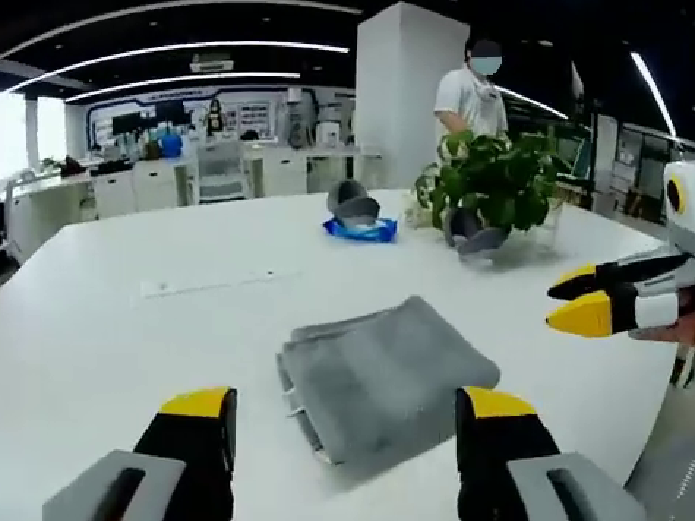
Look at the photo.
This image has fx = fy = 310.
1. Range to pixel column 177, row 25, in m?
3.151
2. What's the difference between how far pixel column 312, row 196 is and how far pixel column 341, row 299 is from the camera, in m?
0.638
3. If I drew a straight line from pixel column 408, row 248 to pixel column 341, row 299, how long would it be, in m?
0.269
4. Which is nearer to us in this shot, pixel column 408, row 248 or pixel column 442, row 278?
pixel column 442, row 278
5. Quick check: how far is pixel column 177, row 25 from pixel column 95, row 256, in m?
4.799
